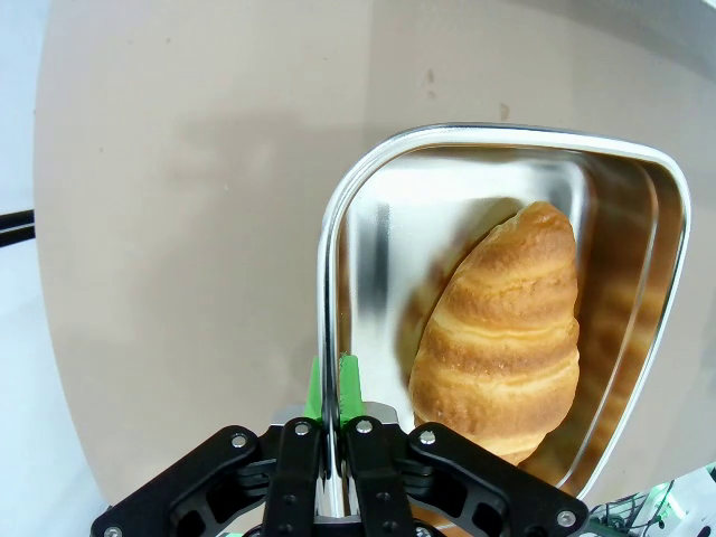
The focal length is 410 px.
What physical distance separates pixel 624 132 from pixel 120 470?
0.551m

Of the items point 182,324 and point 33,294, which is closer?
point 182,324

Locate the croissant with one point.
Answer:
(503,337)

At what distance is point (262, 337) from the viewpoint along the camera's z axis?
0.970 ft

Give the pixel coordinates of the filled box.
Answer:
(332, 247)

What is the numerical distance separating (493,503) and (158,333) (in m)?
0.281

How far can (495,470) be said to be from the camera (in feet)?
0.289

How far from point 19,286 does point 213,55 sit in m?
0.725

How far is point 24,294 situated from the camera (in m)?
0.650

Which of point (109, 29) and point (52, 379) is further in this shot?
point (52, 379)

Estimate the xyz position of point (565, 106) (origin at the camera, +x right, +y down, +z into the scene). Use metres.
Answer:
(0.160, -0.126, 0.253)

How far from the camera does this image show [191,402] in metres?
0.310

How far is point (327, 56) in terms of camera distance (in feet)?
0.808

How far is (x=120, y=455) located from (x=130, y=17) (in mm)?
389

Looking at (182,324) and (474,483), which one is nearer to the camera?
(474,483)

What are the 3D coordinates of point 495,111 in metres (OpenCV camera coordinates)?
(0.102, -0.116, 0.256)

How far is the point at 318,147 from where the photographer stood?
261 millimetres

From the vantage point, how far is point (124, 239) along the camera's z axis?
275 mm

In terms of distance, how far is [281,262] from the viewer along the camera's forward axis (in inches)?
11.09
